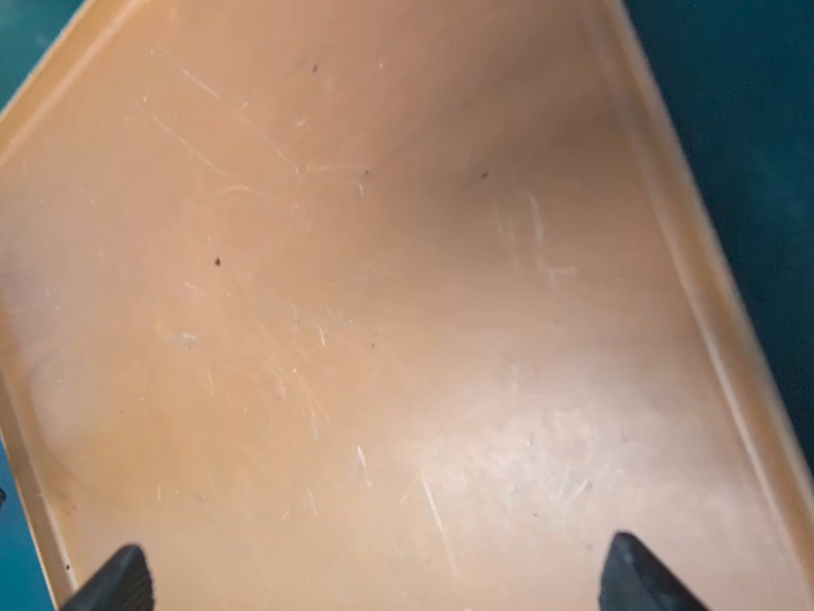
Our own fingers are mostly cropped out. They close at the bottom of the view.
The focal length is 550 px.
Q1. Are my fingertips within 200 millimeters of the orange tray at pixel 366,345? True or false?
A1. True

